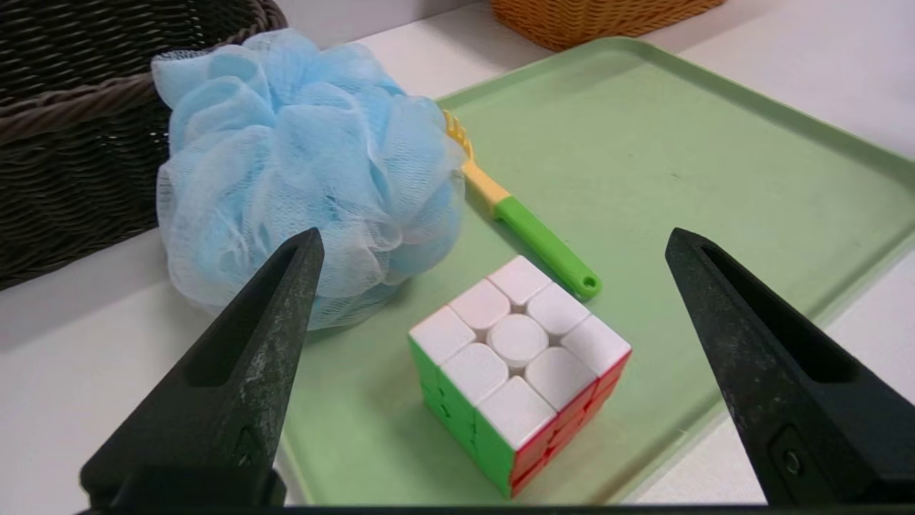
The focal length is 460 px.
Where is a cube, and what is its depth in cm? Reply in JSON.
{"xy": [517, 371], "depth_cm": 15.2}
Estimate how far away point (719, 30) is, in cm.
42.7
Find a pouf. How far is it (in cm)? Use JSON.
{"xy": [300, 164], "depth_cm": 16.7}
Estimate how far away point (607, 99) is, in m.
0.352
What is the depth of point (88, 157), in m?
0.218
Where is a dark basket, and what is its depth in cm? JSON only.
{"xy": [71, 143], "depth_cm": 20.6}
